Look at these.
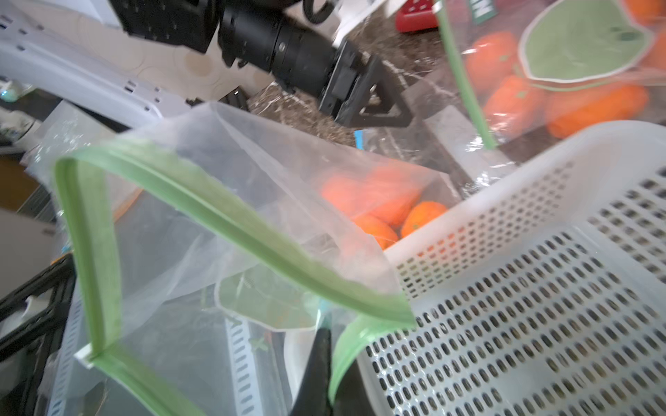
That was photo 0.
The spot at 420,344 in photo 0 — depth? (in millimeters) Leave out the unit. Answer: 260
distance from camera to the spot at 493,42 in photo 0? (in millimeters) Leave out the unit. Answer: 296
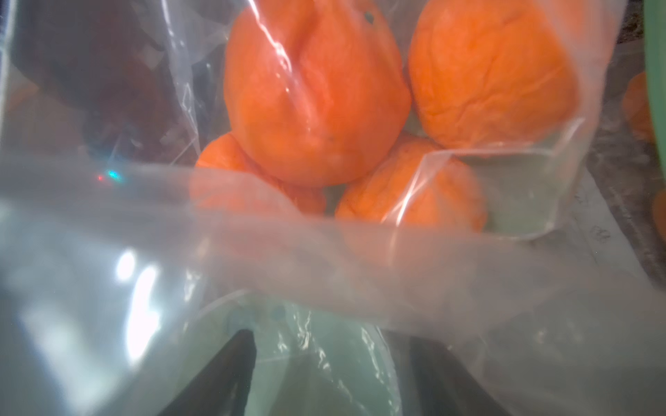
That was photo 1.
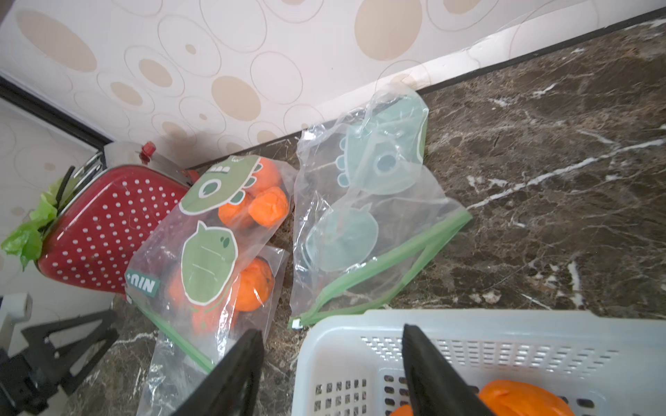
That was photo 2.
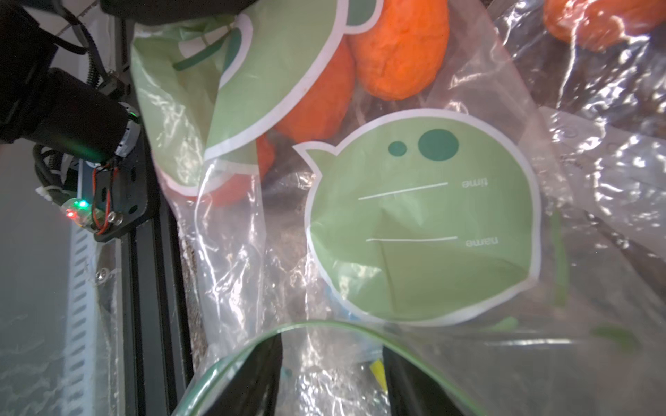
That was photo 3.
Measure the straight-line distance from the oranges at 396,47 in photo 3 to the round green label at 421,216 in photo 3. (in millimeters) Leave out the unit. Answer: 83
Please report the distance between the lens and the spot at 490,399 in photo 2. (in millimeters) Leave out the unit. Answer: 170
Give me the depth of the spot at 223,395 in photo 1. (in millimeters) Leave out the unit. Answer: 71
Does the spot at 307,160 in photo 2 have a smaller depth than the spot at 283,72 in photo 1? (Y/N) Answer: N
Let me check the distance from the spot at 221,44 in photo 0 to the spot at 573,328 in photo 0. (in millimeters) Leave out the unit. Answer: 427
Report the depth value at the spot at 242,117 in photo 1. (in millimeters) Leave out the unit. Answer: 91
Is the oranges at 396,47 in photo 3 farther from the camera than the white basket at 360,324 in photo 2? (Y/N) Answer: N
